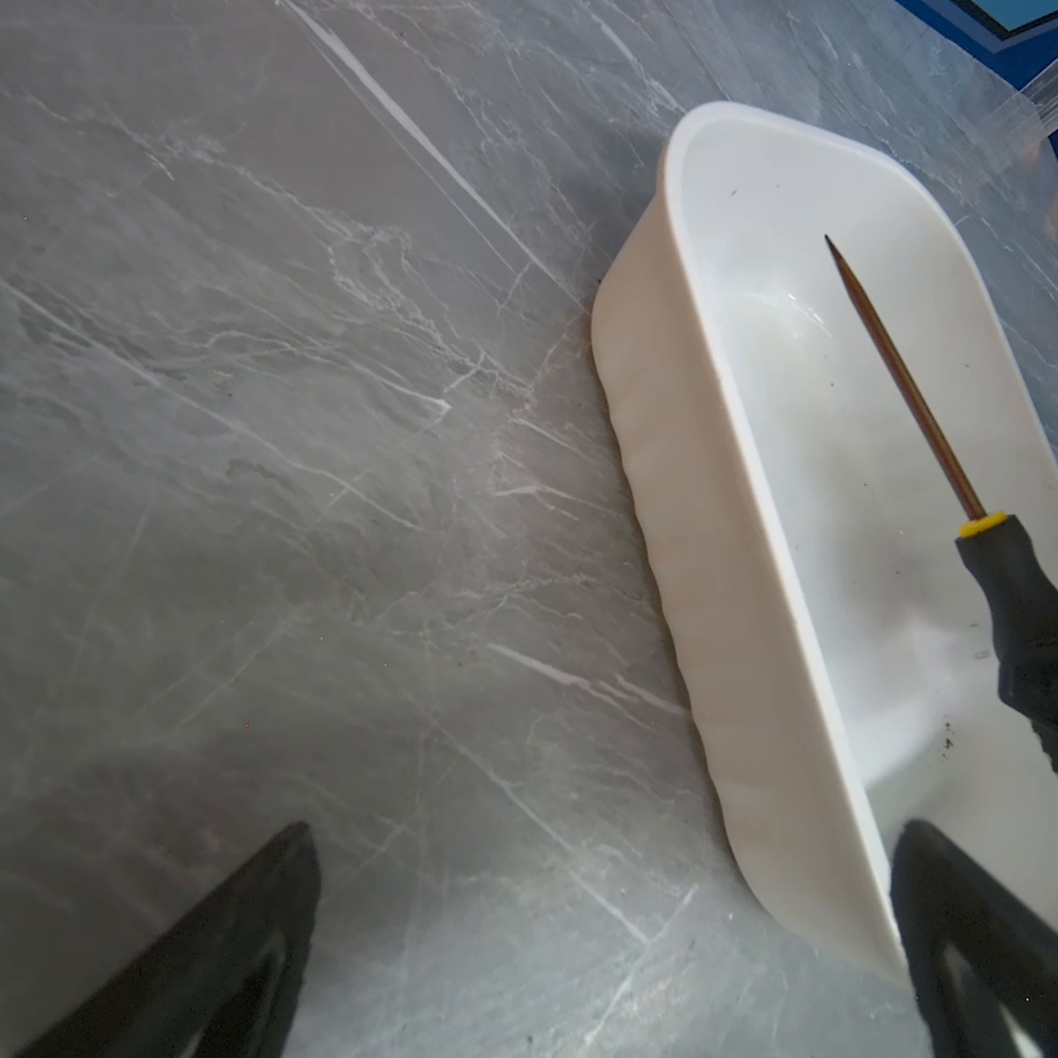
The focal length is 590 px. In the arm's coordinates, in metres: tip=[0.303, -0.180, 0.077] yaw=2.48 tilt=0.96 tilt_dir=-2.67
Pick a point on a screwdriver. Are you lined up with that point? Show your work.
Screwdriver: at (1033, 614)
Spot straight below the gripper: (472, 830)
Error right in the picture ≈ 0.141 m
Error up in the picture ≈ 0.052 m
Picture right, in the arm's axes = (cos(yaw), sin(yaw)) = (cos(2.48), sin(2.48)) = (-0.789, 0.614)
Picture up, in the arm's axes = (-sin(yaw), cos(yaw)) = (-0.614, -0.789)
Move = error right × picture right + error up × picture up = 0.141 × (-0.789, 0.614) + 0.052 × (-0.614, -0.789) = (-0.143, 0.046) m
New position = tip + move = (0.303, -0.180) + (-0.143, 0.046) = (0.160, -0.134) m
Distance to move = √((-0.143)² + 0.046²) = 0.150 m
Lined up (within 0.02 m)? 0.150 ≥ 0.02, so no
